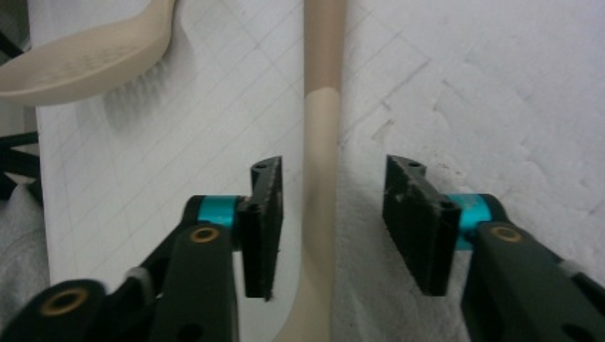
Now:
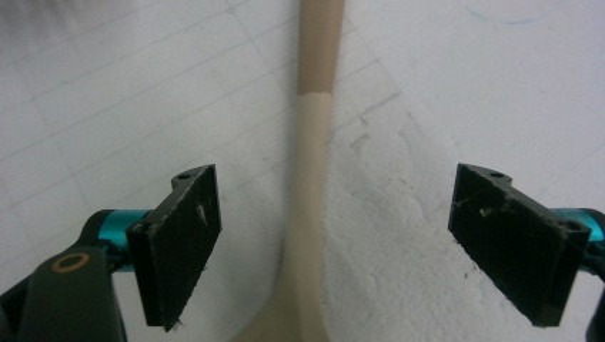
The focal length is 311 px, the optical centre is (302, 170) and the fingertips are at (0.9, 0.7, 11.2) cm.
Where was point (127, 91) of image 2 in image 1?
[190, 137]
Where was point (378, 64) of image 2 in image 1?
[399, 38]
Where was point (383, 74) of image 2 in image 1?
[406, 47]
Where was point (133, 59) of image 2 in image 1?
[194, 112]
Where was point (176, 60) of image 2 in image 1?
[220, 102]
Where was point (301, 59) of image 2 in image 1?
[305, 63]
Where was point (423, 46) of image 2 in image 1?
out of view
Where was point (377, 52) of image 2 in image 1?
[397, 26]
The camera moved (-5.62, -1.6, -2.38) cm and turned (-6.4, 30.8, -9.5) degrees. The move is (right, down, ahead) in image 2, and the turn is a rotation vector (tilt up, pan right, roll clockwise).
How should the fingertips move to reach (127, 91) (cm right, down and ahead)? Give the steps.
Same point in image 1: (190, 137)
Lens distortion: small
Corrected for the turn = (190, 137) rotated by (6.4, -30.8, 9.5) degrees = (-67, 29)
Parallax in x = -67 - 127 = -194 px
Pixels from centre = -67 - 302 = -369 px
Depth = (focal length × move right - pixels from centre × move ahead) / parallax = (311 × (-5.62) - (-369) × (-2.38)) / (-194) = (-1747.82 - 878.22) / (-194) = -2626.04 / (-194) = 13.5 cm
Right of the camera = (x - centre x) × depth / focal length = (127 - 302) × 13.5 / 311 = -7.6 cm
Down from the camera = (y - centre y) × depth / focal length = (91 - 170) × 13.5 / 311 = -3.4 cm
From the fingertips = (right, down, depth) - fingertips = (-7.6, -3.4, 13.5) - (0.9, 0.7, 11.2) = (-8.5, -4.1, 2.3) cm
If I closed now, would that point be between the fingertips? no
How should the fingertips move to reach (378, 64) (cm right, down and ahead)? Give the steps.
Same point in image 1: (399, 38)
Lens distortion: small
Corrected for the turn = (399, 38) rotated by (6.4, -30.8, 9.5) degrees = (253, 5)
Parallax in x = 253 - 378 = -125 px
Pixels from centre = 253 - 302 = -49 px
Depth = (focal length × move right - pixels from centre × move ahead) / parallax = (311 × (-5.62) - (-49) × (-2.38)) / (-125) = (-1747.82 - 116.62) / (-125) = -1864.44 / (-125) = 14.9 cm
Right of the camera = (x - centre x) × depth / focal length = (378 - 302) × 14.9 / 311 = 3.6 cm
Down from the camera = (y - centre y) × depth / focal length = (64 - 170) × 14.9 / 311 = -5.1 cm
From the fingertips = (right, down, depth) - fingertips = (3.6, -5.1, 14.9) - (0.9, 0.7, 11.2) = (2.7, -5.8, 3.7) cm
If I closed now, would that point be between the fingertips? no
